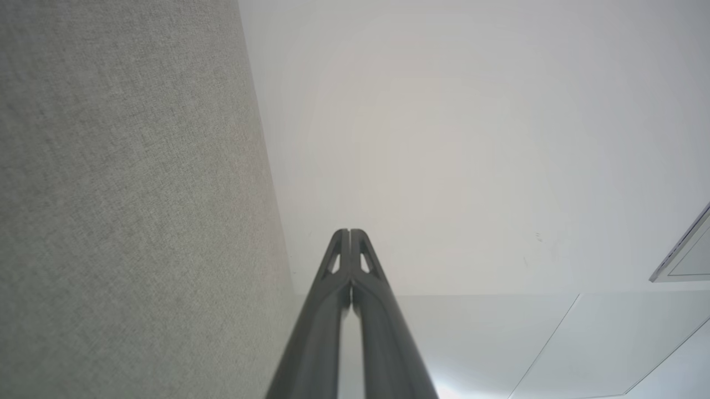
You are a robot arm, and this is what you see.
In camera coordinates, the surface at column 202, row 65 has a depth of 23 centimetres.
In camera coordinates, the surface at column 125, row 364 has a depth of 15 centimetres.
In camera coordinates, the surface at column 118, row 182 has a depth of 15 centimetres.
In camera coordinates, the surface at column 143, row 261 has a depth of 17 centimetres.
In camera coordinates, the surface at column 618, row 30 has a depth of 42 centimetres.
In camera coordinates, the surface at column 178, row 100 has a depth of 20 centimetres.
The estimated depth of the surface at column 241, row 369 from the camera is 30 centimetres.
